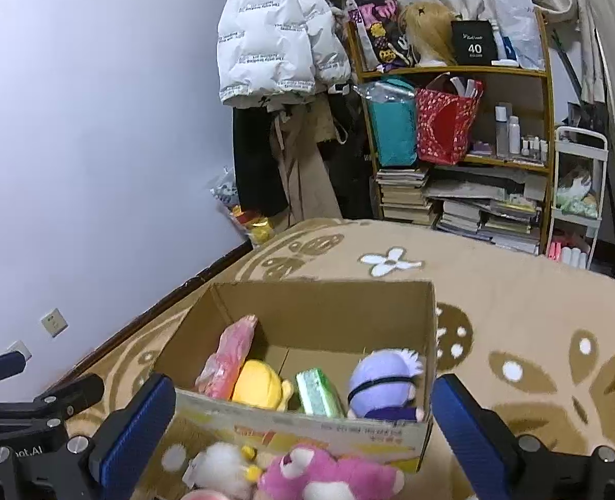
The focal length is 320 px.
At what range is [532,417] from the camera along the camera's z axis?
230mm

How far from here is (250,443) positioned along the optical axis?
0.871ft

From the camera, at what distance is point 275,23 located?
82.0 cm

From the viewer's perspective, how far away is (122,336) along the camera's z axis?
112.7cm

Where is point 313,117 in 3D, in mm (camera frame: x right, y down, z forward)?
(24, -525, 1187)

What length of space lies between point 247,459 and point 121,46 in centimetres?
137.9

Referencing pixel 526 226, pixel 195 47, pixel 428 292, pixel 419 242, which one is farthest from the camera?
pixel 195 47

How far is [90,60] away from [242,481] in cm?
134.8

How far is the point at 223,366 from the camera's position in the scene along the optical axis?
30.5 cm

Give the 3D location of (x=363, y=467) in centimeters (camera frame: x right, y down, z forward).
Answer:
(4.5, 16.8, 20.4)

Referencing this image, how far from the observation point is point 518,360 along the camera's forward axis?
0.968 feet

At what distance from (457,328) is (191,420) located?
33.0 centimetres

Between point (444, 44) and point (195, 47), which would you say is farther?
point (195, 47)

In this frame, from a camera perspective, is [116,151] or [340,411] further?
[116,151]

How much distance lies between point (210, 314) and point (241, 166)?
95.8cm

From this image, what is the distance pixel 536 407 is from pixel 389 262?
0.331 m

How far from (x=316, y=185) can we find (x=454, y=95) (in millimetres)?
651

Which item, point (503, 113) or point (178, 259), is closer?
point (503, 113)

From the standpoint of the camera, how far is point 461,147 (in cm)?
94.6

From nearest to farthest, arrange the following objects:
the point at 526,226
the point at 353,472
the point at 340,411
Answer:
1. the point at 353,472
2. the point at 340,411
3. the point at 526,226

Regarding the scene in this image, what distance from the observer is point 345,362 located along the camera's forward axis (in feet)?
1.158

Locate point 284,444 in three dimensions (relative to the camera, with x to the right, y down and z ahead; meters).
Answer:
(-0.020, 0.168, 0.241)

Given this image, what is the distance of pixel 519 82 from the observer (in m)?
0.893
